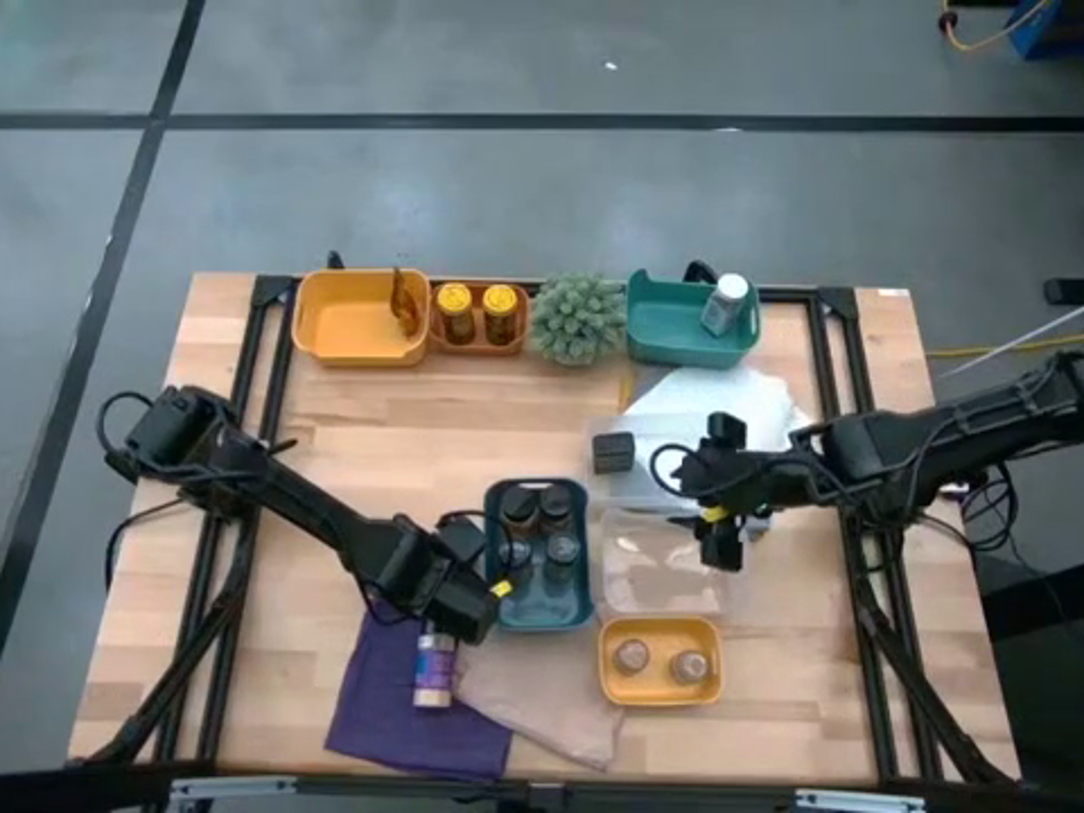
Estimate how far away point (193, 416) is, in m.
0.683
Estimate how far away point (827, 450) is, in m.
0.714
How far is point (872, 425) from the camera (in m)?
0.698
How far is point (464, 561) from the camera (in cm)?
85.1
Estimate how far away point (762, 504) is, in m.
0.692
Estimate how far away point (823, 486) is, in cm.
70.0
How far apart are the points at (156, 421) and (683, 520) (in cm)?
57.6
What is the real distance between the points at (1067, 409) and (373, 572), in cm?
66.8
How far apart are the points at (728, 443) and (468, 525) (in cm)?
32.5
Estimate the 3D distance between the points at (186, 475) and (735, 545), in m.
0.571
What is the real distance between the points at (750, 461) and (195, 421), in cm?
53.5
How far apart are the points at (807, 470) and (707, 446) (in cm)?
16.2
